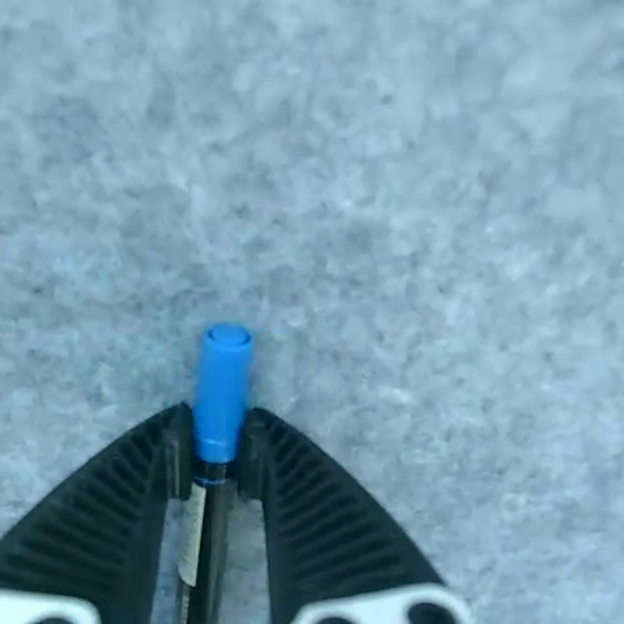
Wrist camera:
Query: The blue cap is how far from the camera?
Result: 10.4 cm
